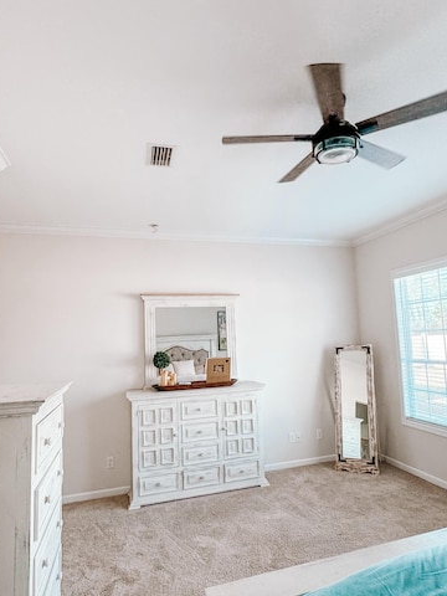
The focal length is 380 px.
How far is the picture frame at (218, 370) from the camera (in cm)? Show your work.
Edges: (218, 357), (218, 384)
Real size ≈ 28.6 cm
Size in the image = 384 - 357 = 27 px
Distance = focal length × real size / size in the image = 380 × 28.6 / 27 = 402.5 cm
